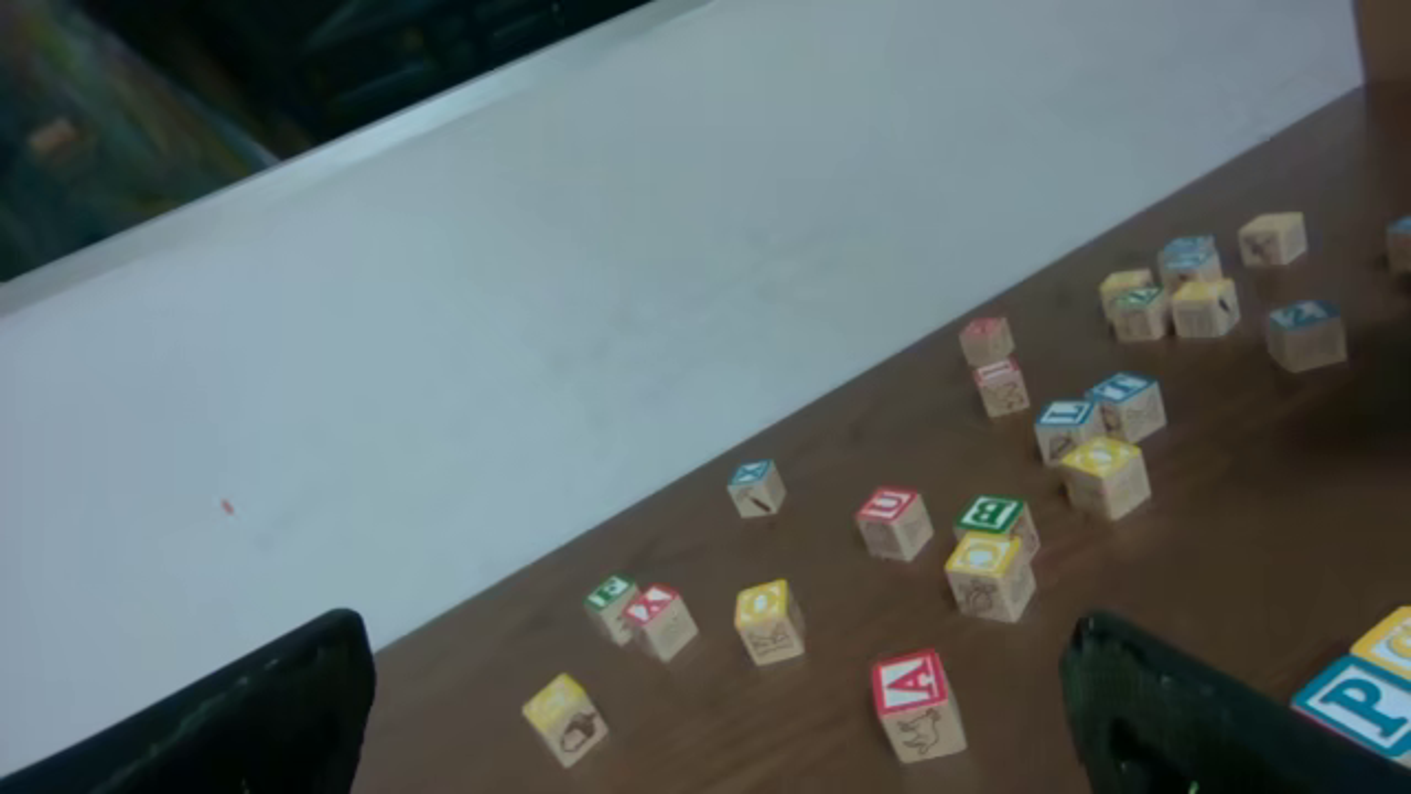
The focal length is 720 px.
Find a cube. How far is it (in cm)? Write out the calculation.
Location: (1306, 323)
Edge pixels: (1297, 302), (1312, 366)
Size in pixels = sqrt((1312 - 1297)^2 + (366 - 302)^2) = 66 px
Physical size: about 4.0 cm
Depth = focal length * physical size / size in pixels = 720 * 4.0 / 66 = 43.6 cm
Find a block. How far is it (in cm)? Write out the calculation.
Location: (918, 713)
Edge pixels: (880, 716), (953, 698)
Size in pixels = sqrt((953 - 880)^2 + (716 - 698)^2) = 75 px
Physical size: about 3.0 cm
Depth = focal length * physical size / size in pixels = 720 * 3.0 / 75 = 28.8 cm
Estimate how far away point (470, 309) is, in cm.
57.1
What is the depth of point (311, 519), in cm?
56.5
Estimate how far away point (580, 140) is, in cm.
57.2
